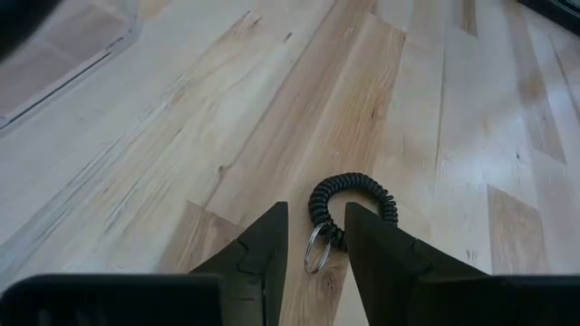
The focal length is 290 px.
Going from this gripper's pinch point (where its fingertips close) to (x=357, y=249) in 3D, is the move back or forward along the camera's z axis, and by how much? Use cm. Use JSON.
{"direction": "back", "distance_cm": 1.8}

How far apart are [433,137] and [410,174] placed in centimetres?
5.0

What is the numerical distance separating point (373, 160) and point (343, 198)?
1.56 inches

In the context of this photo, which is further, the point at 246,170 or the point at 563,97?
the point at 563,97

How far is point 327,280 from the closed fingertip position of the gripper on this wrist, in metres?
0.046

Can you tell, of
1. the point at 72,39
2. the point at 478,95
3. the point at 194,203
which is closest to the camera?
the point at 194,203

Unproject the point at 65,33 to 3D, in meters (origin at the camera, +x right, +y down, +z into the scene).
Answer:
(-0.128, -0.074, 0.164)

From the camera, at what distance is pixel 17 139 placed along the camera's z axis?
127mm

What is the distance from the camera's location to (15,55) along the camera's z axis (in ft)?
0.482

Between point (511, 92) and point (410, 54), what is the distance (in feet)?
0.405

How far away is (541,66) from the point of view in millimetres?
370

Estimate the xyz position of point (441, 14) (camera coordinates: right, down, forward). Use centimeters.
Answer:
(18.3, -18.6, 35.5)

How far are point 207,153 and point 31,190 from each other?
0.074 m

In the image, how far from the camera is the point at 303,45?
23.1cm

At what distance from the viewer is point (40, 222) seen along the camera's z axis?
0.375ft

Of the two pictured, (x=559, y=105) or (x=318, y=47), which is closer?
(x=318, y=47)

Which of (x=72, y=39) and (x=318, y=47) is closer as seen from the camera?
(x=72, y=39)

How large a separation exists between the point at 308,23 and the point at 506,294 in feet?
0.835

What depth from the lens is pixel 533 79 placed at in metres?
0.341

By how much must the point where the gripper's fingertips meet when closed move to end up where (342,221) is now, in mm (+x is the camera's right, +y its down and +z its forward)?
(17, 11, 48)

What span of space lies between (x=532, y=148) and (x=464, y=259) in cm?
16.1

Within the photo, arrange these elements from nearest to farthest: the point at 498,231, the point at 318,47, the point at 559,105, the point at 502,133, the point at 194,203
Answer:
1. the point at 194,203
2. the point at 498,231
3. the point at 318,47
4. the point at 502,133
5. the point at 559,105

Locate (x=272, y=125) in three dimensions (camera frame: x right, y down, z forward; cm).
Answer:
(-1.2, -2.4, 17.8)

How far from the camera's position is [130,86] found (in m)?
0.160

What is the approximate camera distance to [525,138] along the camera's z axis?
265 mm

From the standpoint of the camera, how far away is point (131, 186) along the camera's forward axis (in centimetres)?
13.3

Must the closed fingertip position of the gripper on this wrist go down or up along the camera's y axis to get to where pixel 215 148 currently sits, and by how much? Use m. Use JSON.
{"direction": "up", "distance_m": 0.029}
